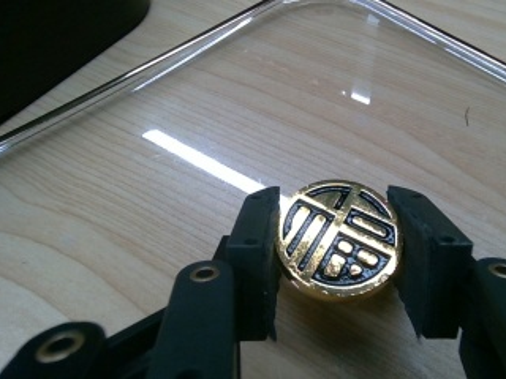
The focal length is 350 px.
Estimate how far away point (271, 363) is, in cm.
9.8
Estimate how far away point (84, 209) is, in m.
0.12
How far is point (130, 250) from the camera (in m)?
0.12
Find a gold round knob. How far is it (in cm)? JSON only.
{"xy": [339, 236], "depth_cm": 8.2}
